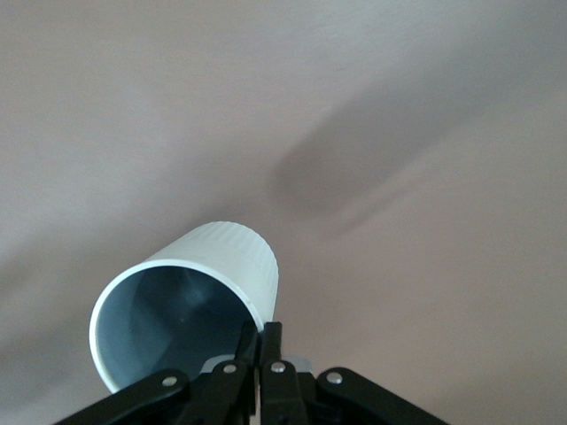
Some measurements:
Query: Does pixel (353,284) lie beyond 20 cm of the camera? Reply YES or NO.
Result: YES.
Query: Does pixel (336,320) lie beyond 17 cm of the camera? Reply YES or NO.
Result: YES.
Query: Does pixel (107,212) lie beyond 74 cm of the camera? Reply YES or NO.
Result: NO.
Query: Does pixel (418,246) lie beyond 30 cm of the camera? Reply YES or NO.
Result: YES.
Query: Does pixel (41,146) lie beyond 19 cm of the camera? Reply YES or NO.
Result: YES.
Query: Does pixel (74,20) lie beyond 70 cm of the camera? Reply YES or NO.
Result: NO.
